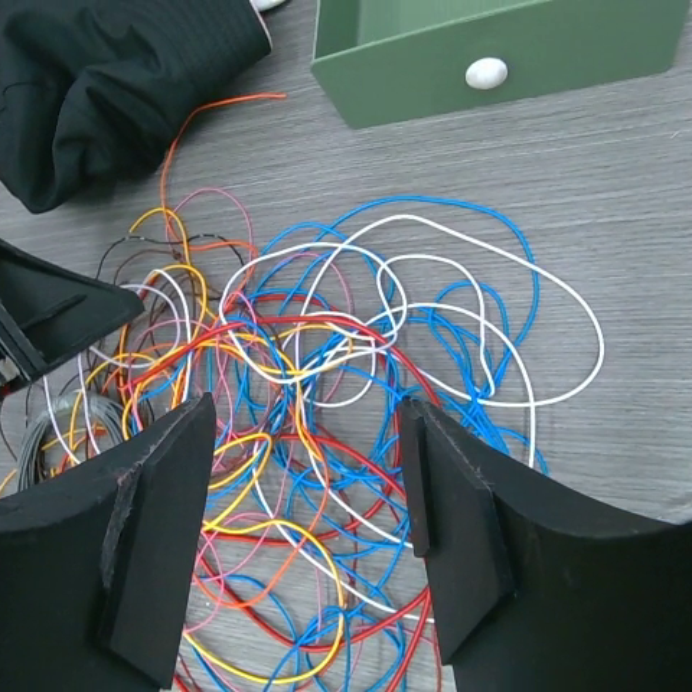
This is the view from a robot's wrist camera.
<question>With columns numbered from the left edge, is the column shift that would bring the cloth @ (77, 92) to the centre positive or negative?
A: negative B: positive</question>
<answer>B</answer>
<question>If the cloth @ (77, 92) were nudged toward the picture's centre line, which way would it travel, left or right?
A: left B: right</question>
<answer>B</answer>
